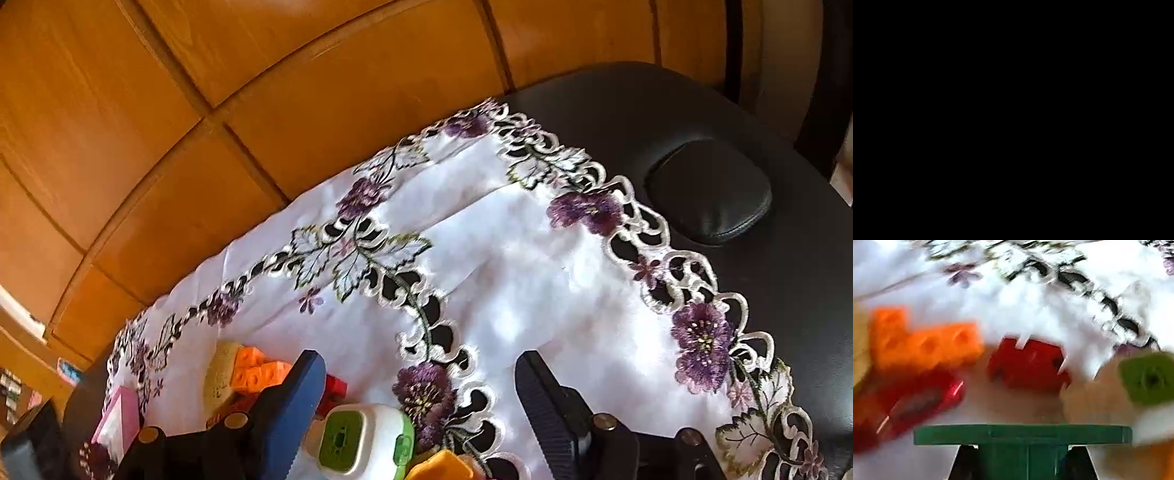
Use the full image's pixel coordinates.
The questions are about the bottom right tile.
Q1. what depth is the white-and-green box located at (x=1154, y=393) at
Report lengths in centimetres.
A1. Approx. 17.1 centimetres

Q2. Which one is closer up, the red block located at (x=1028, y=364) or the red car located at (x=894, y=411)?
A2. The red car

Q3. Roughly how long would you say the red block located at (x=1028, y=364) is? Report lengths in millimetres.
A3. Approx. 47 millimetres

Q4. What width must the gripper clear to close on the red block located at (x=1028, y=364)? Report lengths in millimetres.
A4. Approx. 31 millimetres

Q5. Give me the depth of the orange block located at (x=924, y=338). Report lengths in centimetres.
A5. Approx. 18.9 centimetres

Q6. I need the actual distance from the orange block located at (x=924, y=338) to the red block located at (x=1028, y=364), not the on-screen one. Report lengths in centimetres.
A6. Approx. 6.2 centimetres

